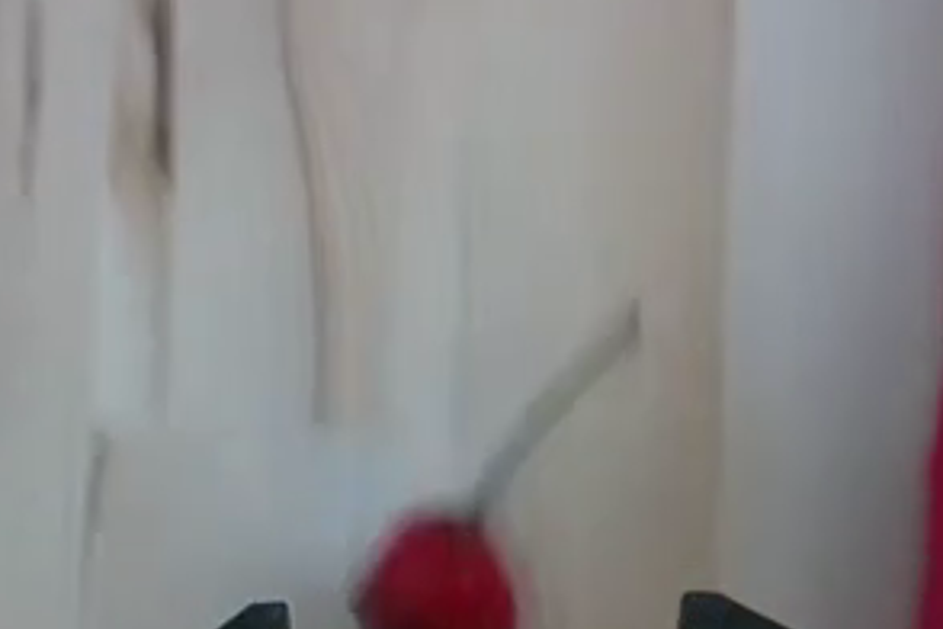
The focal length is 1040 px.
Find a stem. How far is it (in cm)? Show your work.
Position in the image: (611, 344)
Opposite edges: (465, 504), (636, 313)
Apparent size = sqrt((636 - 465)^2 + (504 - 313)^2) = 256 px
Physical size ≈ 3.3 cm
Distance from the camera = focal length * physical size / apparent size = 1040 * 3.3 / 256 = 13.4 cm
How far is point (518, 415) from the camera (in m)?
0.137
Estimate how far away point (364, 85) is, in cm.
14.4
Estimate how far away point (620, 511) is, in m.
0.134
